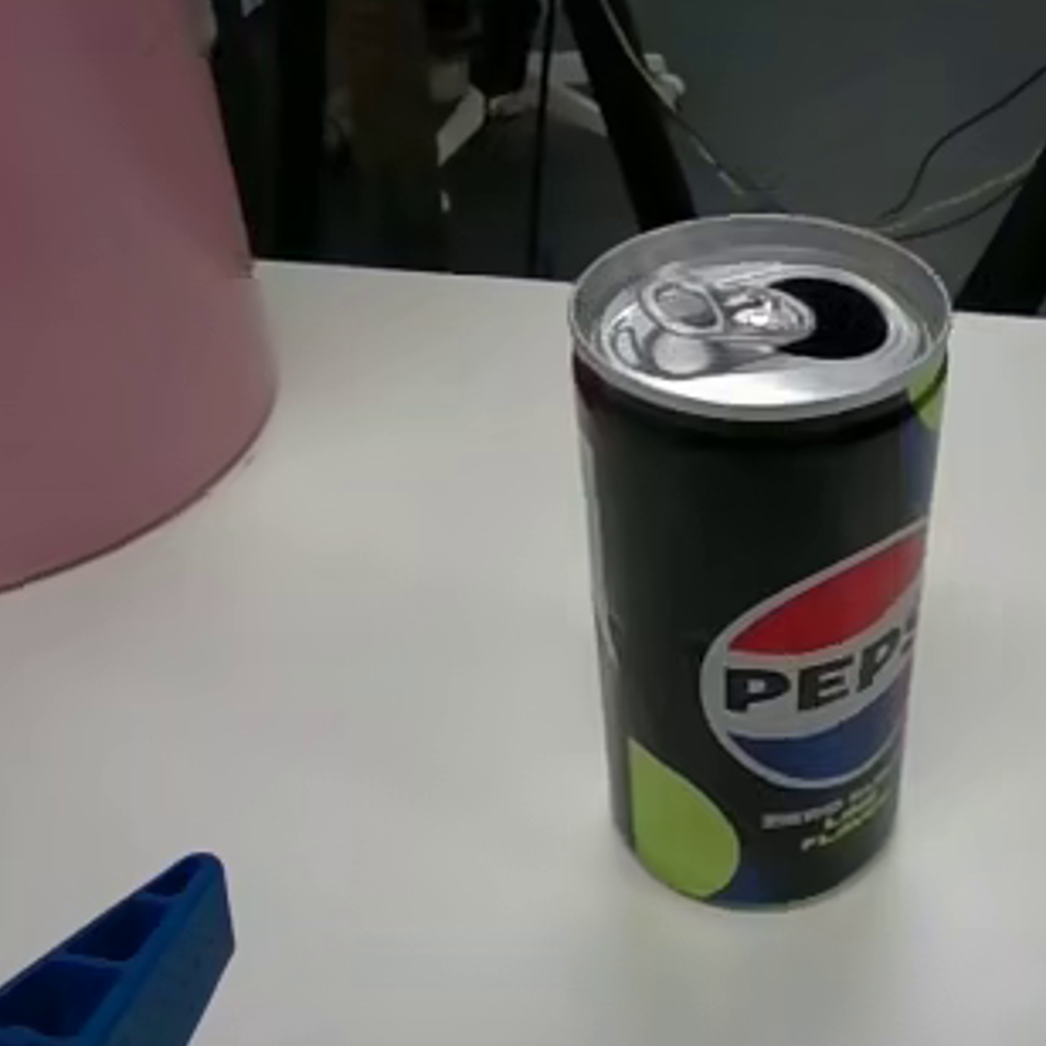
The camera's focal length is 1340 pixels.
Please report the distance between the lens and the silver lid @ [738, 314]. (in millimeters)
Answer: 184 mm.
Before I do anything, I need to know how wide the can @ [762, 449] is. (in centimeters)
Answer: 5 cm.
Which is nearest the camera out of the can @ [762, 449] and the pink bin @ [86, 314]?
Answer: The can.
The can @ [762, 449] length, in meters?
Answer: 0.11 m.
